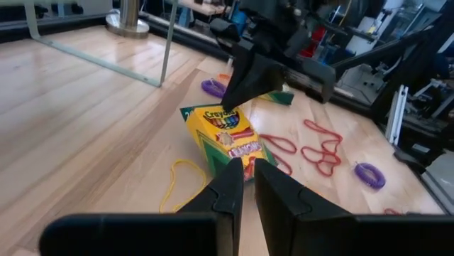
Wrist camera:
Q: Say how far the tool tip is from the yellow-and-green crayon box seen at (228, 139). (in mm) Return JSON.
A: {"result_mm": 144}
